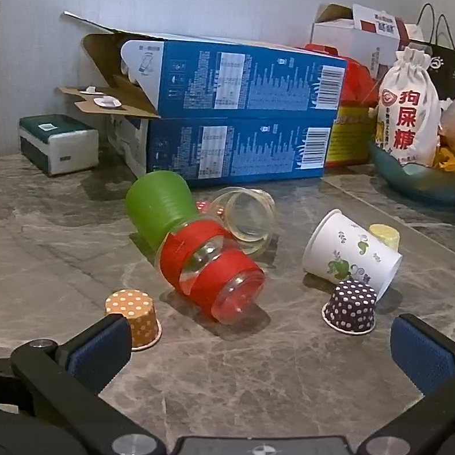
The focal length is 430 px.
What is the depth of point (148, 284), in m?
0.384
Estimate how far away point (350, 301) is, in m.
0.351
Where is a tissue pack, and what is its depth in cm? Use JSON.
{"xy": [59, 145], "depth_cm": 56.5}
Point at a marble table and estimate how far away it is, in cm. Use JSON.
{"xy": [260, 382], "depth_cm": 29.3}
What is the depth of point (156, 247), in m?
0.397
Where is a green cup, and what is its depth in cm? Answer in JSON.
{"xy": [160, 204], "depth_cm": 40.8}
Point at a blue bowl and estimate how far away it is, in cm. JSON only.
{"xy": [433, 181], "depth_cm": 60.9}
